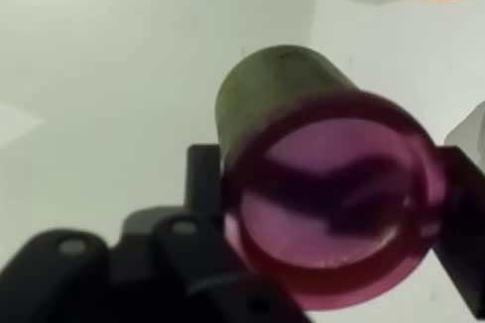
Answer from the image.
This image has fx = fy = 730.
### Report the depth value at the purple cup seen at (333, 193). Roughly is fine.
The depth is 0.16 m.

